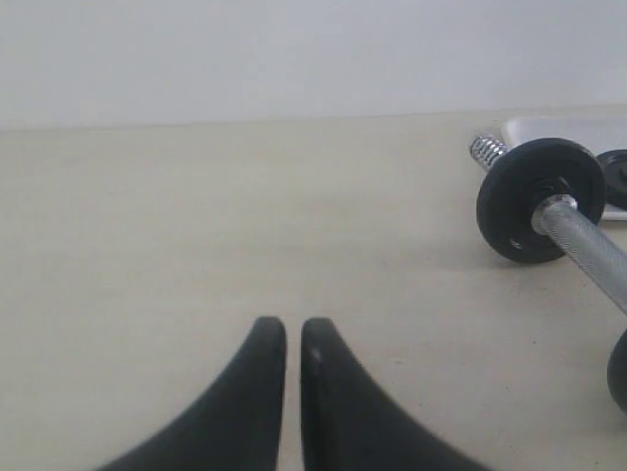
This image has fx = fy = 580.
[request] Please determine whether the tray seen at (x=564, y=127) is closer to the camera than the bar seen at (x=599, y=257). (yes/no)
[reply] No
[request] Check if point (x=568, y=158) is closer to camera than point (x=20, y=97). (yes/no)
[reply] Yes
[request] Farther one, point (x=625, y=241) or point (x=405, y=114)?
[reply] Point (x=405, y=114), by depth.
[request] whats closer to the camera point (x=361, y=55) or point (x=611, y=271)
[reply] That's point (x=611, y=271).
[request] Camera distance of point (x=198, y=8) in centimetres?
[reply] Maybe 60.8 centimeters.
[request] need distance the tray seen at (x=564, y=127) to point (x=198, y=8)
(in centimetres)
[reply] About 40.6 centimeters.
[request] What's the straight distance from point (x=568, y=158) over to the bar seen at (x=599, y=257) in centimetres?
[reply] Estimated: 9.9 centimeters.
